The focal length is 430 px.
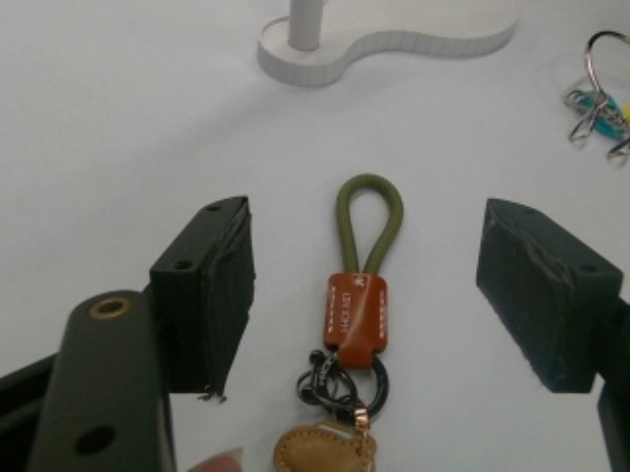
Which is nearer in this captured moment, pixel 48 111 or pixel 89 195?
pixel 89 195

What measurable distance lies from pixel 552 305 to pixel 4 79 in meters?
0.289

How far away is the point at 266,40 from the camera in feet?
0.899

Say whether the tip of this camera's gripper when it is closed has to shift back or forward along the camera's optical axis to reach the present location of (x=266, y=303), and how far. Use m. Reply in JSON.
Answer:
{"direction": "forward", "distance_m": 0.077}

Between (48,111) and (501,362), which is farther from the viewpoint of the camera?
(48,111)

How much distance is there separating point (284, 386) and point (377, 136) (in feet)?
0.503

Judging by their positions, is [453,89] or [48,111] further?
[453,89]

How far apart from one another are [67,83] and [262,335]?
0.615ft

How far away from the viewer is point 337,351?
0.170m

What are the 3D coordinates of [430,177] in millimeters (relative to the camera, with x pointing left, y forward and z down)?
(-65, 238, -33)

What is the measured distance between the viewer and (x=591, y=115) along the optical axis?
0.920 ft

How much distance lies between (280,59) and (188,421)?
20.8 cm

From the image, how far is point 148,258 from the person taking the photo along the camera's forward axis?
0.191m

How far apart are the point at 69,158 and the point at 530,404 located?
24.1 centimetres

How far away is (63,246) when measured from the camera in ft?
0.621

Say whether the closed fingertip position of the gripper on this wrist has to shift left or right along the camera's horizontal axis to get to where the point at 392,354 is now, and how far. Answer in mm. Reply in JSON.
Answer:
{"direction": "right", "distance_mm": 21}

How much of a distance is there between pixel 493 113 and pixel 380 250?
14.7cm

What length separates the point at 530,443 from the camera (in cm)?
16.2

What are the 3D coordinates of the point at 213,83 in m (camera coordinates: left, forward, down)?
(0.061, 0.262, -0.092)

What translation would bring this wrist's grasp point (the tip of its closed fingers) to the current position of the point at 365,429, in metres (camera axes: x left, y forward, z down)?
(-0.007, 0.044, 0.074)

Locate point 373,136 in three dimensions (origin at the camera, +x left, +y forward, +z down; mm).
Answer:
(-35, 251, -59)

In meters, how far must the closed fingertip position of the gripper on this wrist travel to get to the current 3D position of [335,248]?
0.097

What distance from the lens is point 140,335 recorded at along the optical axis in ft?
0.224

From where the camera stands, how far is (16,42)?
0.262 m

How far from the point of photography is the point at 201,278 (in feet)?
0.253

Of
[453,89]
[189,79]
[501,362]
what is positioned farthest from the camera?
[453,89]

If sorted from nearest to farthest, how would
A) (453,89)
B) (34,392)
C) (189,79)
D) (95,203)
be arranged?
(34,392) → (95,203) → (189,79) → (453,89)
